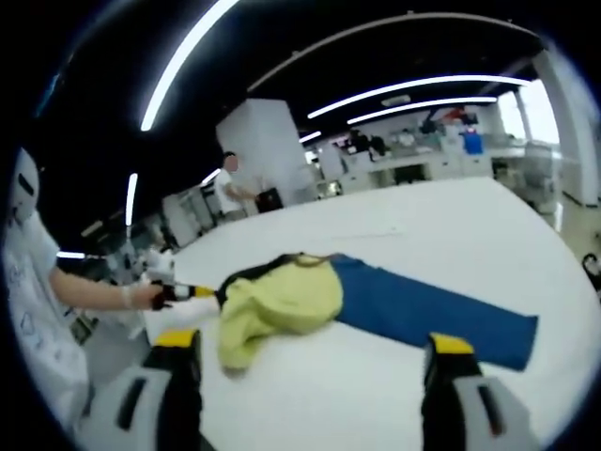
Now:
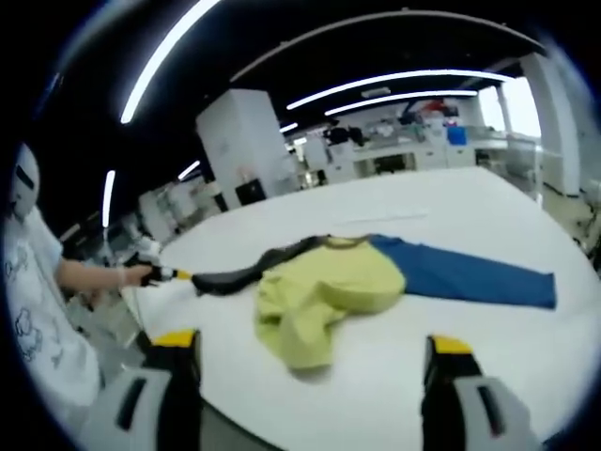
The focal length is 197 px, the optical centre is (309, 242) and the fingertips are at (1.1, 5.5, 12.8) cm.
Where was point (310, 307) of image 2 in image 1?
[237, 319]
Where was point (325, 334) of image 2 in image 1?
[247, 344]
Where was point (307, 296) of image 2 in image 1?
[238, 308]
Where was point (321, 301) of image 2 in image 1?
[253, 314]
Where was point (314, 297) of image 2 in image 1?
[246, 310]
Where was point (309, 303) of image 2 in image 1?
[237, 315]
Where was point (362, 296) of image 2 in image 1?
[287, 316]
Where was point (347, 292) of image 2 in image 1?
[275, 311]
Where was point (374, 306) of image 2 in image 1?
[299, 328]
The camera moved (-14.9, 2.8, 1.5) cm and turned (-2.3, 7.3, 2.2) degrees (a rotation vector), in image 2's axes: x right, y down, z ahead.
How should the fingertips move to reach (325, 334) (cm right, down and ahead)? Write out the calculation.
In image 1: (247, 344)
Lens distortion: too large to triangulate
Estimated depth ~ 23.9 cm
Right of the camera ~ 2.2 cm
Down from the camera ~ 12.1 cm
From the fingertips = (right, down, depth) - fingertips = (2.2, 12.1, 23.9) - (1.1, 5.5, 12.8) = (1.1, 6.6, 11.1) cm
Is that point where the fingertips would close? no
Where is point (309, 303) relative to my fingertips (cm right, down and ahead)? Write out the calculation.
In image 1: (237, 315)
Lens distortion: too large to triangulate
Estimated depth ~ 26.3 cm
Right of the camera ~ 0.0 cm
Down from the camera ~ 8.5 cm
From the fingertips = (right, down, depth) - fingertips = (0.0, 8.5, 26.3) - (1.1, 5.5, 12.8) = (-1.1, 3.0, 13.5) cm
Is that point where the fingertips would close? no
